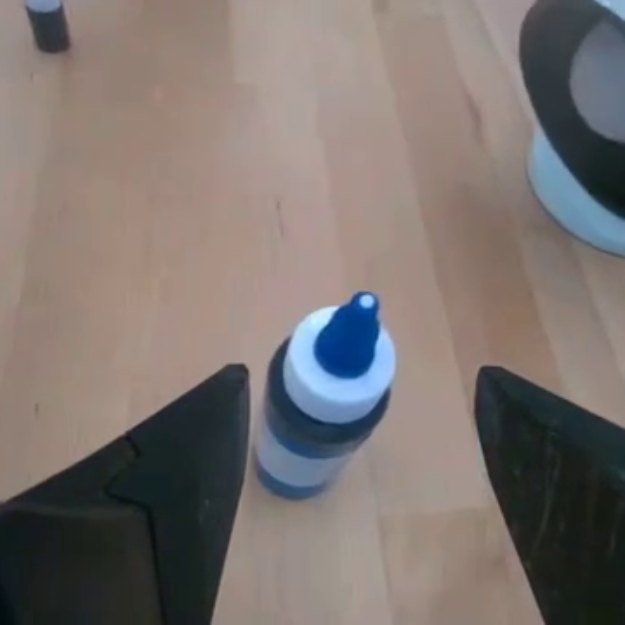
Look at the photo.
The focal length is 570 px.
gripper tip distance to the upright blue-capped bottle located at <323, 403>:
28 millimeters
